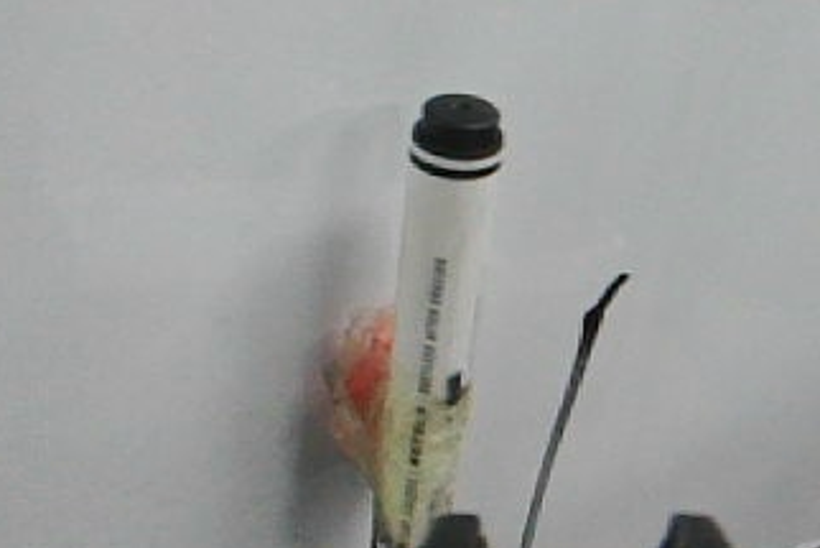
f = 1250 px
**Question:** Ignore everything else; how wide is the black cap at 457,126 (cm)?
**Answer:** 1.4

**Question:** Tell me the distance from the viewpoint to the black cap at 457,126. Give it in cm.
**Answer:** 19.9

